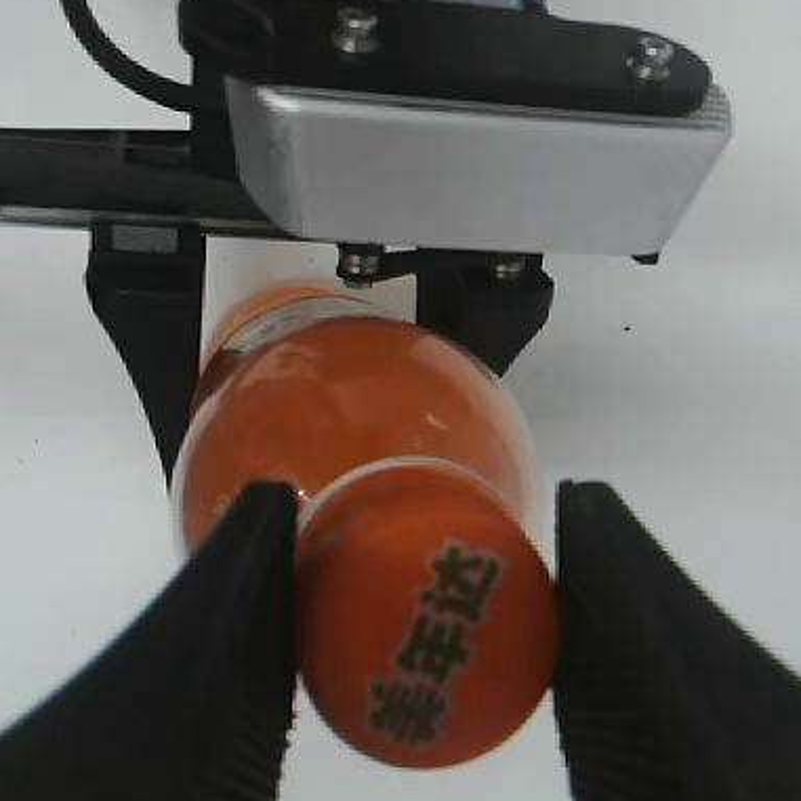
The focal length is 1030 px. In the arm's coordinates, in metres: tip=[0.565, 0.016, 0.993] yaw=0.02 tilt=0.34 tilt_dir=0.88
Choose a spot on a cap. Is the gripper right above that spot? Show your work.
Cap: at (429, 631)
Going straight down, the gripper lands at: (430, 568)
Gap right in the picture ≈ -0.002 m
Gap up in the picture ≈ -0.004 m
Picture right, in the arm's axes = (cos(yaw), sin(yaw)) = (cos(0.02), sin(0.02)) = (1.000, 0.020)
Picture up, in the arm's axes = (-sin(yaw), cos(yaw)) = (-0.020, 1.000)
Move = gap right × picture right + gap up × picture up = -0.002 × (1.000, 0.020) + (-0.004) × (-0.020, 1.000) = (-0.002, -0.004) m
Goal = tip + move = (0.565, 0.016) + (-0.002, -0.004) = (0.563, 0.012) m
Distance to move = √((-0.002)² + (-0.004)²) = 0.004 m
Lined up (within 0.02 m)? 0.004 < 0.02, so yes
